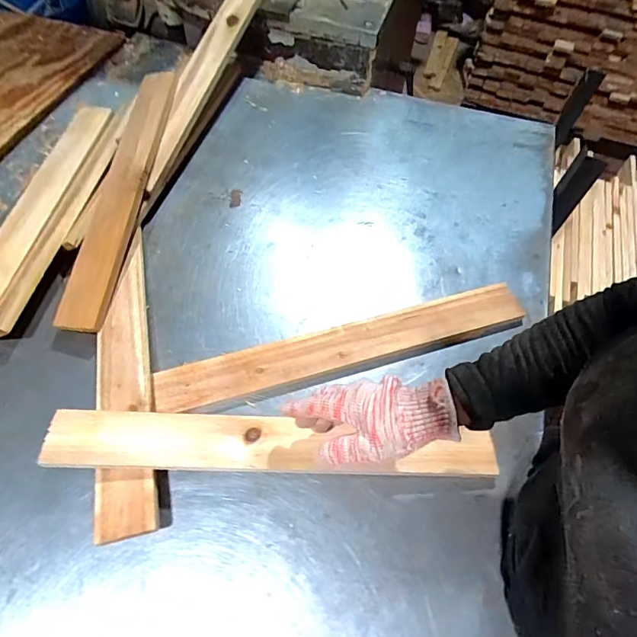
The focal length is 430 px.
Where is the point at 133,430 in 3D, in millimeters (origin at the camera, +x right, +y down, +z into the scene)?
(-198, 121, 460)

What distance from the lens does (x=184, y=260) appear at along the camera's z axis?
0.639 metres

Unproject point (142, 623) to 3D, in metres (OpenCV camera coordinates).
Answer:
(-0.178, 0.307, 0.431)

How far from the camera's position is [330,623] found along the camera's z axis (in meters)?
0.428

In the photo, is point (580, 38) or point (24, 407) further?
point (580, 38)

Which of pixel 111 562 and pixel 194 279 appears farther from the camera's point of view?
pixel 194 279

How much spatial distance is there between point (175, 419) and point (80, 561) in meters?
0.167

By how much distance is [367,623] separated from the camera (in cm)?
42.6

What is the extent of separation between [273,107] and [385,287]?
465 mm

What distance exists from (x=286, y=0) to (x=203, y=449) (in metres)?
0.839

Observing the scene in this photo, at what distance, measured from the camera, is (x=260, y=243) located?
26.06 inches

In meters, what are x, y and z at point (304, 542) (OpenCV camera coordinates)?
(-0.015, 0.241, 0.463)

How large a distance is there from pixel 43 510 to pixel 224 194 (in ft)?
1.662

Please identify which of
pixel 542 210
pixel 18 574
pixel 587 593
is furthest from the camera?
pixel 542 210

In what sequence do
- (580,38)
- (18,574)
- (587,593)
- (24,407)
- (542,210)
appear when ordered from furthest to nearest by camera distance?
(580,38) > (542,210) > (24,407) > (18,574) > (587,593)

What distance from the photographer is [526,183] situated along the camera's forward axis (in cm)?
75.7

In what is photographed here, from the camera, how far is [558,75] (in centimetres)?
160.2

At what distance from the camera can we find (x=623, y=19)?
1374 mm

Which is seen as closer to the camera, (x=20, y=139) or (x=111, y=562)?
(x=111, y=562)

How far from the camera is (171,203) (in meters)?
0.686

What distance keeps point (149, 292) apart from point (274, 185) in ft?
0.964

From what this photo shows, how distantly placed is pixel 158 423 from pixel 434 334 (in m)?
0.364

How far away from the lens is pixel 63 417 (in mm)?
461
